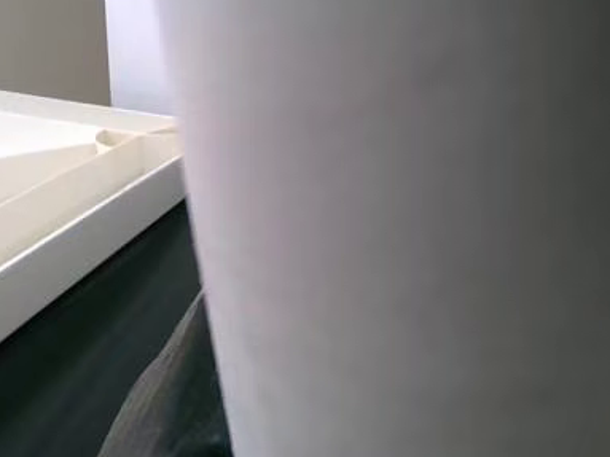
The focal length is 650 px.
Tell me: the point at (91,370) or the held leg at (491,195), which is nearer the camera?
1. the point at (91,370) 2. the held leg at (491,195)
2.

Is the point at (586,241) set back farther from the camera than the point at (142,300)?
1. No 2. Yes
1.

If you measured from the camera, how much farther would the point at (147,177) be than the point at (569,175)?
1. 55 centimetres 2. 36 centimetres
2.

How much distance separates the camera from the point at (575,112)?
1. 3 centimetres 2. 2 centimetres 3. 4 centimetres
3.

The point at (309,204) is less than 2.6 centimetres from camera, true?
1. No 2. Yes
1.

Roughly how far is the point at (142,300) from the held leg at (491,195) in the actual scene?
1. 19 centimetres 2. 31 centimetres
2.

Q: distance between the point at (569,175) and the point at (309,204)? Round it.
2 centimetres

